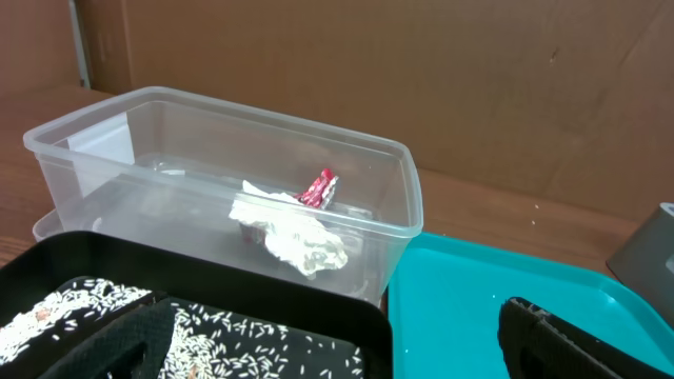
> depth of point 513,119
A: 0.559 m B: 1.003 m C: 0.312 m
A
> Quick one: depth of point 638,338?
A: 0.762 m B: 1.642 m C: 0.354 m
C
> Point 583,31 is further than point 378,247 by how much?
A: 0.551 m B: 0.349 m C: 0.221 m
C
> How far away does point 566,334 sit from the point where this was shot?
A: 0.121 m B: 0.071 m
B
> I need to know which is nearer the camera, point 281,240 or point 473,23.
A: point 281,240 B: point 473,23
A
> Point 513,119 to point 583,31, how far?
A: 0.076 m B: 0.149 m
B
